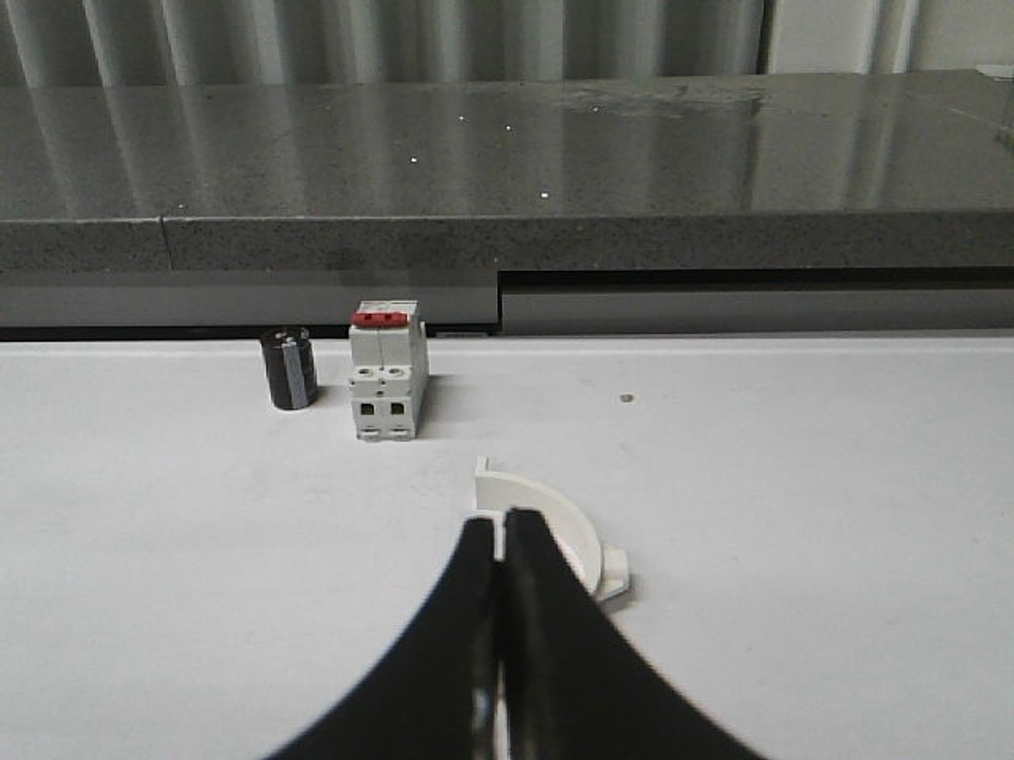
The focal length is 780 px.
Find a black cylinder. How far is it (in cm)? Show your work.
Location: (287, 349)
Edge pixels: (283, 328), (297, 409)
Size in pixels = sqrt((297 - 283)^2 + (409 - 328)^2) = 82 px
True size: about 5.2 cm
Depth = focal length * true size / size in pixels = 780 * 5.2 / 82 = 49.5 cm
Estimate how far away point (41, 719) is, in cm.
30.3
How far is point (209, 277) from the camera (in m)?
0.57
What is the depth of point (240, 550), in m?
0.39
